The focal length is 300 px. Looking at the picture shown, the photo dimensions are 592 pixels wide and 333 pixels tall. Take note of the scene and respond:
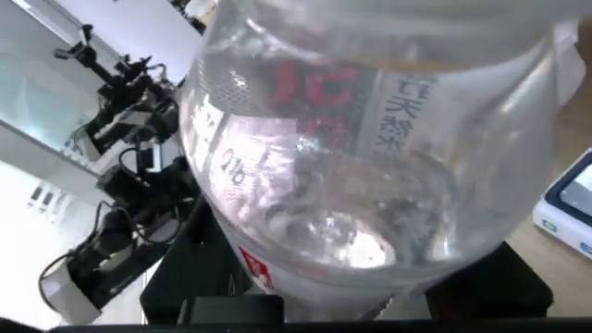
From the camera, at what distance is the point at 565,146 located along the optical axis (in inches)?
18.55

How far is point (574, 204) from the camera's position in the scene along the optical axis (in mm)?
371

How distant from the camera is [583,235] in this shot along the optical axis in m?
0.351

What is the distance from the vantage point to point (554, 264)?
39.5cm

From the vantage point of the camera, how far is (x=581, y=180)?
1.241ft

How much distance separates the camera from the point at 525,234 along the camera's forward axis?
43.3 centimetres

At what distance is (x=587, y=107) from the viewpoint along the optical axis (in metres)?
0.483

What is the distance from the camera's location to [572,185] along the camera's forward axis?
0.382m
